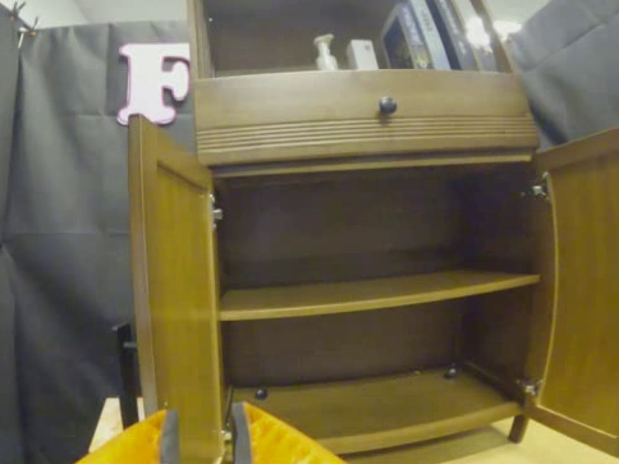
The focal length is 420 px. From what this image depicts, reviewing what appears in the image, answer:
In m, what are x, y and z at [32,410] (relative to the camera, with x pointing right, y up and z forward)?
(-0.770, -0.641, 0.912)

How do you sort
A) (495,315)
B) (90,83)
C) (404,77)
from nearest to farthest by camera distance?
(404,77) < (495,315) < (90,83)

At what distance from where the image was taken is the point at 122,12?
2.210m

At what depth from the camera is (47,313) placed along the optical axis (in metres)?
0.973

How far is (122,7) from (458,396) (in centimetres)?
296.5

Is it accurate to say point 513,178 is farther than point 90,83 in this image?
No

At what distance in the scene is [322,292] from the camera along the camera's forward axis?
0.754 meters

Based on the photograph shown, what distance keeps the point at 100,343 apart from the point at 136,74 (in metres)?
0.997

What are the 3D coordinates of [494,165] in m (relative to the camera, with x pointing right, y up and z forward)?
(0.350, 0.128, 0.700)

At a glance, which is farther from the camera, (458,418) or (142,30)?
(142,30)

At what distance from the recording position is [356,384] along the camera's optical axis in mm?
961

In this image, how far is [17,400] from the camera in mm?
841

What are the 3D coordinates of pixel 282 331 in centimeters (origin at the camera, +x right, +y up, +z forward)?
(-5.8, -27.4, 97.1)

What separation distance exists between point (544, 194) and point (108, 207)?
1.098 meters

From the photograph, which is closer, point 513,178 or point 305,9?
point 513,178

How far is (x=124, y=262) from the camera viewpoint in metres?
1.083

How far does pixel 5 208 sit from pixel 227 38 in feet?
2.832

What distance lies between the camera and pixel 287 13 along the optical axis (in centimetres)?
97.7

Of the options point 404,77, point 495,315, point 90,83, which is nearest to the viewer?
point 404,77

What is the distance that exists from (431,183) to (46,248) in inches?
42.15

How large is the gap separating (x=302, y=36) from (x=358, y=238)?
63.4 centimetres

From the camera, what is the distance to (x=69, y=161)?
1.058 metres

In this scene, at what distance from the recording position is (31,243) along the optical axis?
975mm
